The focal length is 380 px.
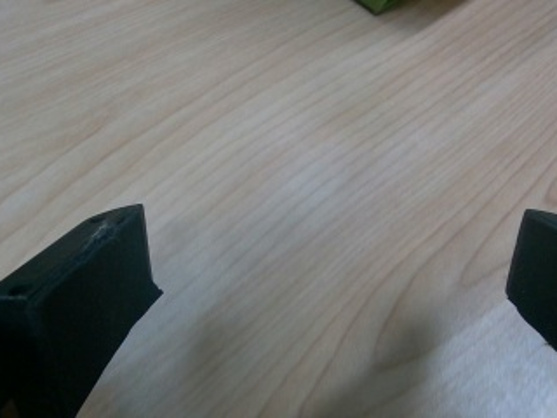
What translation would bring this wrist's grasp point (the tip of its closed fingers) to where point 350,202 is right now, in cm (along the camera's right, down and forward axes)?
(1.2, -1.0, 2.3)

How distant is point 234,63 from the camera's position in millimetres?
170

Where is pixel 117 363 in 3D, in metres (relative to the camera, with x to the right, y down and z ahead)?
(-0.047, 0.045, 0.113)

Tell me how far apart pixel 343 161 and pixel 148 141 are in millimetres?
77

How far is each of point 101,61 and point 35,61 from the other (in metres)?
0.030

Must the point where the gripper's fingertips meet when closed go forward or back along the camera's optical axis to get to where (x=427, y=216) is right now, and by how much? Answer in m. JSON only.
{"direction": "forward", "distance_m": 0.020}

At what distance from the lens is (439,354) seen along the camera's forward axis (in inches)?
4.39

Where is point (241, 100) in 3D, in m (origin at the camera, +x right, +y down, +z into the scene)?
(-0.016, -0.046, 0.160)

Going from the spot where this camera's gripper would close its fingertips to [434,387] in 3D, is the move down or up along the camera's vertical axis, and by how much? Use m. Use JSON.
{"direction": "down", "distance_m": 0.044}

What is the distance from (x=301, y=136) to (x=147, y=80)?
0.240 feet

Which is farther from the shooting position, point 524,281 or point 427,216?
point 427,216

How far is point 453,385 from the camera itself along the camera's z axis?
107mm

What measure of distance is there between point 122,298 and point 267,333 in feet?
0.162

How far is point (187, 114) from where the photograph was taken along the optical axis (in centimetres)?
15.7

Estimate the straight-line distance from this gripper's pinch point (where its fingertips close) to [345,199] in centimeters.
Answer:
2.8

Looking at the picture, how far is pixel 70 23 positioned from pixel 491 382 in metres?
0.228

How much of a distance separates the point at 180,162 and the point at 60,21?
0.352 ft

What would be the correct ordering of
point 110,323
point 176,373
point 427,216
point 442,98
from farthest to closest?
point 442,98, point 427,216, point 176,373, point 110,323

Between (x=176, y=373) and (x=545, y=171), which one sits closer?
(x=176, y=373)

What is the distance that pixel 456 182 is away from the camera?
0.139 metres

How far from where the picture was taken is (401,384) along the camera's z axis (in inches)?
4.25

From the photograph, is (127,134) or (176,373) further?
(127,134)

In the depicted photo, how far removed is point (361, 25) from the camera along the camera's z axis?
7.14 inches

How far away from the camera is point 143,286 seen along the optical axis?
8.9 centimetres

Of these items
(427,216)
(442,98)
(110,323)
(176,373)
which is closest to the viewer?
(110,323)

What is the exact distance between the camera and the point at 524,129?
0.150 metres

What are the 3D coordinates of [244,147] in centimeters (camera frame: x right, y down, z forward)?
(-1.3, -2.4, 14.8)
